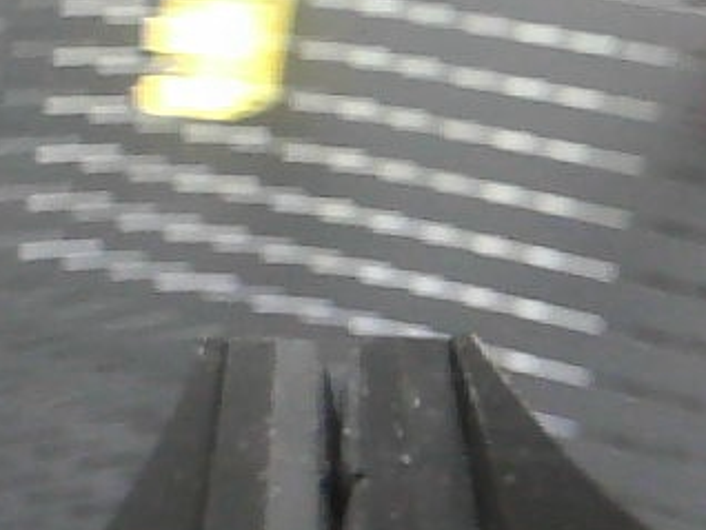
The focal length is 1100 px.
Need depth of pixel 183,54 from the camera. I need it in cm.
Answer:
33.5
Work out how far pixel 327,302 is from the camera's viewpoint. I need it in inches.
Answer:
13.5
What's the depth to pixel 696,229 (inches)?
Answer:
12.6
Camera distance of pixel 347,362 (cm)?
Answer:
33.4
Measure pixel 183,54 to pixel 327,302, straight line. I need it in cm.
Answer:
8.9
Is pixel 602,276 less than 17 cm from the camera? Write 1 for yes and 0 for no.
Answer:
0
